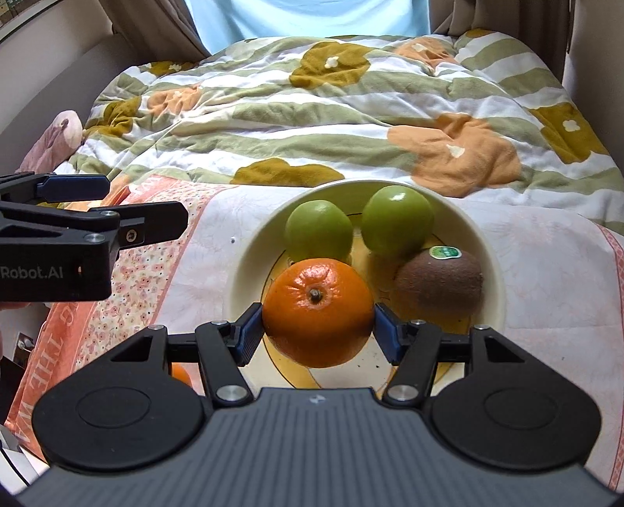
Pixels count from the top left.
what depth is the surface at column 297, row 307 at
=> 0.118 m
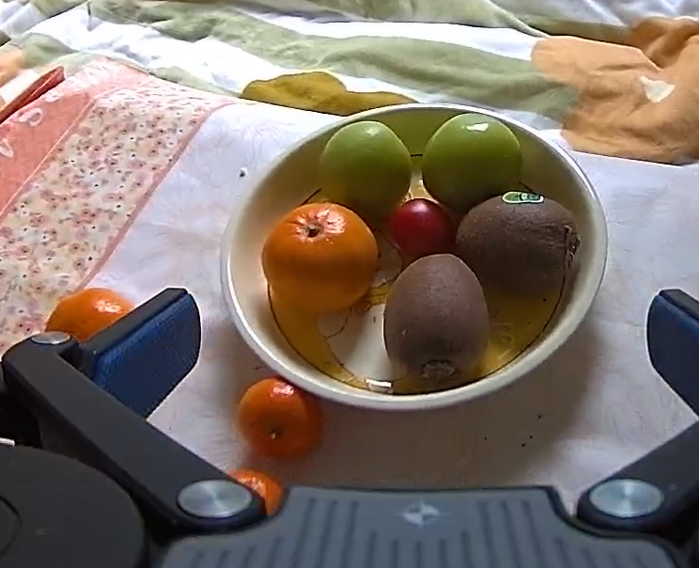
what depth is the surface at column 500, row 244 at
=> 0.336 m
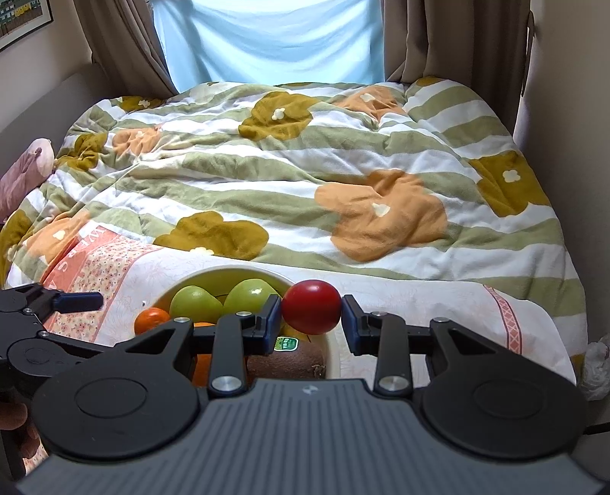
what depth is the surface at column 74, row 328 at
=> 0.269 m
